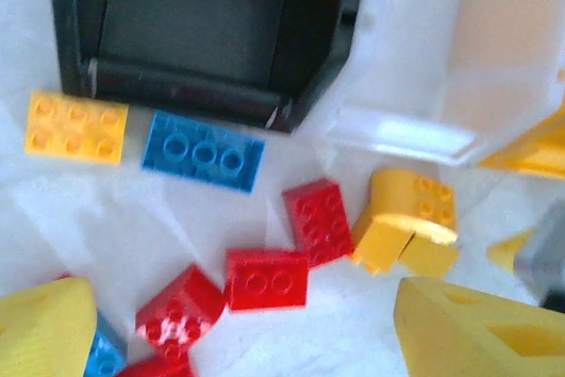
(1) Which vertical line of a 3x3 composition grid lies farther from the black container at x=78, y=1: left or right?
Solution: Right
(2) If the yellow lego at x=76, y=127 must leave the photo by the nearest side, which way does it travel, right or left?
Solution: Left
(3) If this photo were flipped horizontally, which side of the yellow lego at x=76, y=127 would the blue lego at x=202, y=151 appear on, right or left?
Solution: Left
